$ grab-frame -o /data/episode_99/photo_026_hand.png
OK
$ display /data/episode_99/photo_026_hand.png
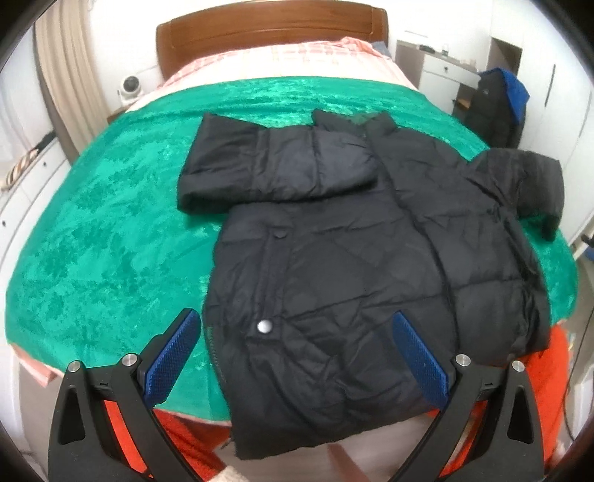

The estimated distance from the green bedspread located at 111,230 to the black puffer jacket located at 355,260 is 422 mm.
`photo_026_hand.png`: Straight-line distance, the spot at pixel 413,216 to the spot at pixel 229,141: 294 mm.
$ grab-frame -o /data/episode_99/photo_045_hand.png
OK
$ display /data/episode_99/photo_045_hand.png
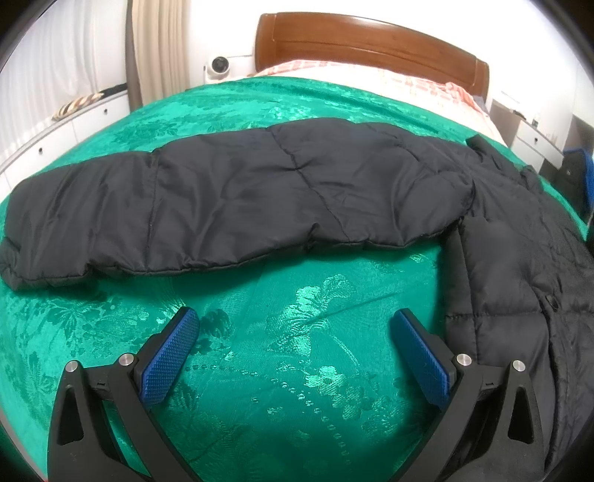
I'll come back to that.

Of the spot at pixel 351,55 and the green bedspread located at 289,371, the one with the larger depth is the spot at pixel 351,55.
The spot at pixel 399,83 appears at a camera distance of 1033 mm.
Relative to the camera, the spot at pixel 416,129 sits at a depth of 389 mm.
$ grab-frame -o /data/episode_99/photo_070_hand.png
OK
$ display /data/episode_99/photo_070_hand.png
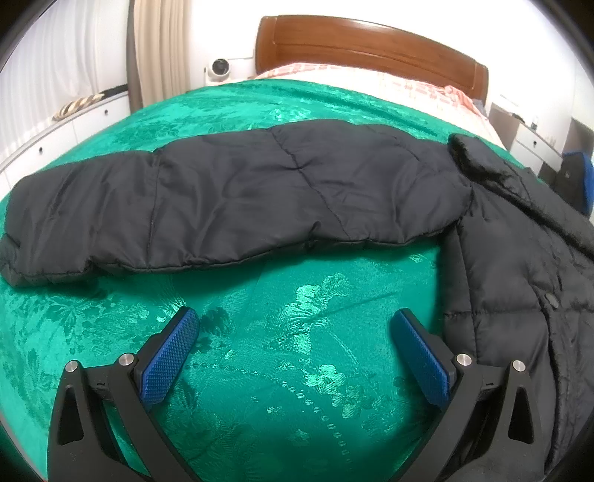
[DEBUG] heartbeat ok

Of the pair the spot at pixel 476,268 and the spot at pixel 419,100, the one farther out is the spot at pixel 419,100.
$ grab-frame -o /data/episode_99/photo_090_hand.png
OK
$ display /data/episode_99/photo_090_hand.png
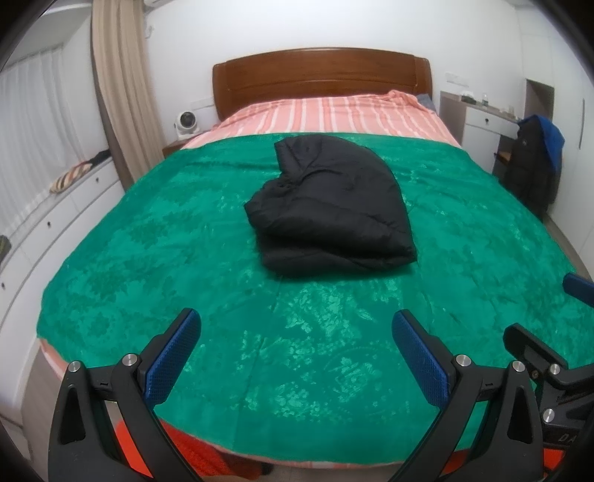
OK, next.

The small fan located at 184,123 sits 1701 mm from the camera.
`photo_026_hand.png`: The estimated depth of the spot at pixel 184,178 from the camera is 295 mm.
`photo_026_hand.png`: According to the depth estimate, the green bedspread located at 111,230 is 329 mm from the camera.
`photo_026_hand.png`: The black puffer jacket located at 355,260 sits 235 mm from the camera.
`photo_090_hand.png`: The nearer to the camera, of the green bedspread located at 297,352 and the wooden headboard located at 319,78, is the green bedspread.
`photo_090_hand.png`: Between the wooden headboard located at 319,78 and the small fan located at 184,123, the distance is 1239 mm.
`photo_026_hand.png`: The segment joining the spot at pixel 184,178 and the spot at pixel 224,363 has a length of 252 mm.
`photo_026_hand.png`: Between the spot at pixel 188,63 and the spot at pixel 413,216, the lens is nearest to the spot at pixel 413,216.
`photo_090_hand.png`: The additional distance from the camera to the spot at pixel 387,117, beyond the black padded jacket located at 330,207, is 995 mm.
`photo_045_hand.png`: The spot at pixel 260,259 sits 107 mm from the camera.
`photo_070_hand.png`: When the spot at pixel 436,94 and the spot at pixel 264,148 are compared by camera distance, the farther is the spot at pixel 436,94.
